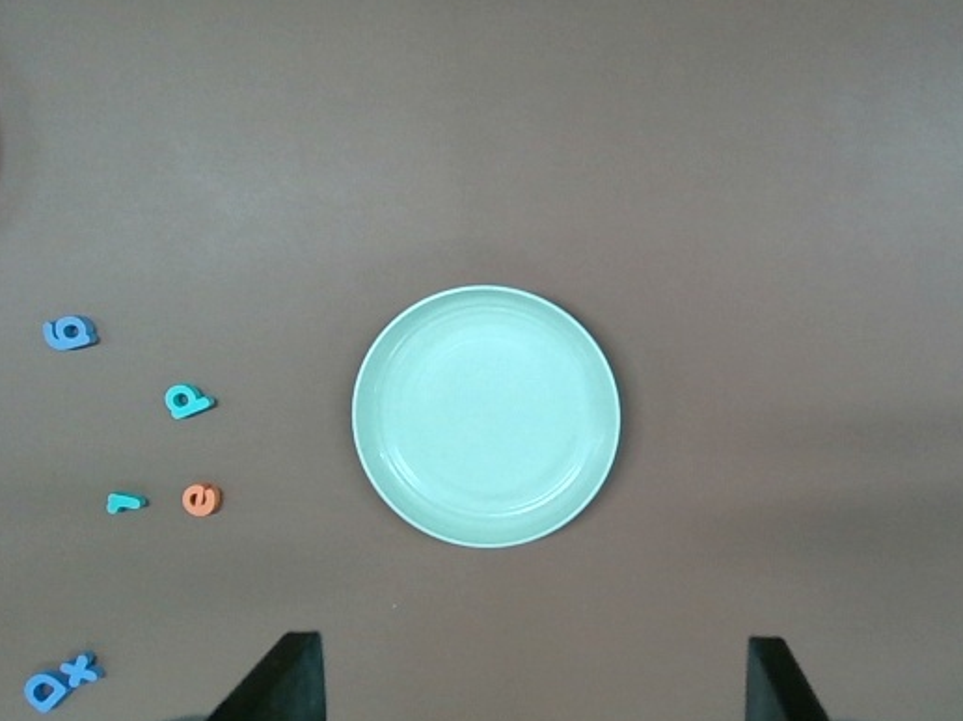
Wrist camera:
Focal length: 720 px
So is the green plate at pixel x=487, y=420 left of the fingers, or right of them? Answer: left
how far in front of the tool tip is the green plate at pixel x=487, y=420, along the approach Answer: 0.40 m
